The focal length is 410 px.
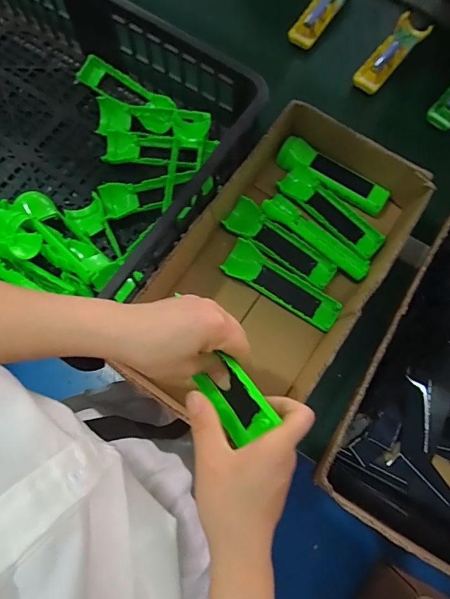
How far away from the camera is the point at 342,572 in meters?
1.061

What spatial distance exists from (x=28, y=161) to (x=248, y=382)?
1.653ft

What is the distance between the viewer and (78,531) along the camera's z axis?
204 mm

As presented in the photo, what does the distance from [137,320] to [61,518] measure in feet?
0.446

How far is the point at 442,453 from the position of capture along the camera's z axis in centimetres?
48.3

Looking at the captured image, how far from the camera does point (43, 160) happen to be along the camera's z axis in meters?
0.616

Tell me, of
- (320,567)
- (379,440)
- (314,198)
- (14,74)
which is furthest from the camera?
(320,567)

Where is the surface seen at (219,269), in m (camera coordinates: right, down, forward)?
(-0.007, -0.040, 0.543)

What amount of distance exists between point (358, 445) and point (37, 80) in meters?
0.715

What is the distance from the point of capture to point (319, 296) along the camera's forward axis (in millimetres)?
539

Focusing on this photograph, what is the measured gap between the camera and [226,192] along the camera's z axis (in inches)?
20.76

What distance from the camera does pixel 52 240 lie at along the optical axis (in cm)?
52.9

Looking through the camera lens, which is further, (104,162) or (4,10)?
(4,10)

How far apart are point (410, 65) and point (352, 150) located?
0.891ft

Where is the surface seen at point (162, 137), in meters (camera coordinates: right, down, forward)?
(-0.091, -0.238, 0.605)

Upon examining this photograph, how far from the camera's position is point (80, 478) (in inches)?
8.79

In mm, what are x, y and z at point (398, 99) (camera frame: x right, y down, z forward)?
(302, -349, 702)

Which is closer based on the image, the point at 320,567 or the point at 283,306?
the point at 283,306

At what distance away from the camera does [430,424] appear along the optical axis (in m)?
0.483

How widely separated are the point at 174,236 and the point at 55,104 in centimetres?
32.9

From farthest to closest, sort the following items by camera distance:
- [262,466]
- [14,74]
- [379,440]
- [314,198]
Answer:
[14,74] > [314,198] > [379,440] > [262,466]

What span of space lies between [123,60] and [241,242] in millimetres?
354

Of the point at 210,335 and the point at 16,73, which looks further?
the point at 16,73
